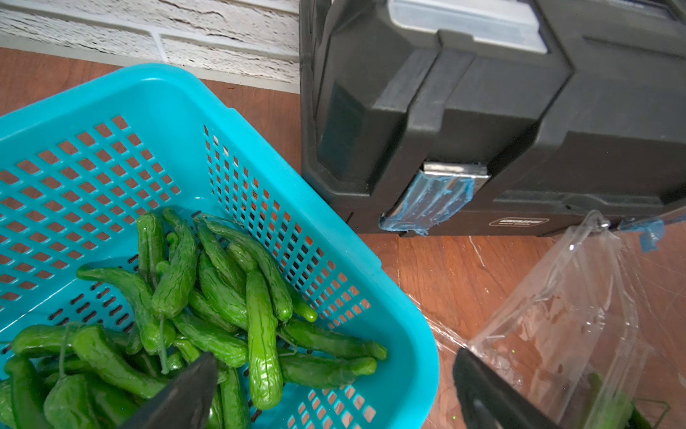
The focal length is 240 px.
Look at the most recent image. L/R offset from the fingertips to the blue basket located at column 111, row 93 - 14.8 cm left
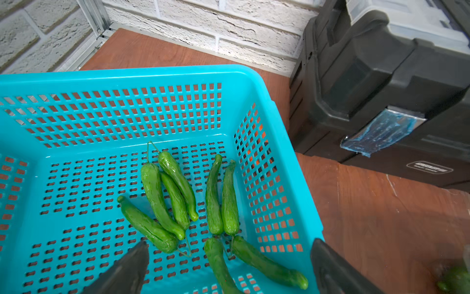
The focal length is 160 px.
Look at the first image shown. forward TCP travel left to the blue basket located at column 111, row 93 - 11.3 cm
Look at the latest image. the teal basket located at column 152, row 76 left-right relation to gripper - Left
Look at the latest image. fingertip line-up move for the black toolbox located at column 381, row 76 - 14.0 cm right, 7.7 cm up
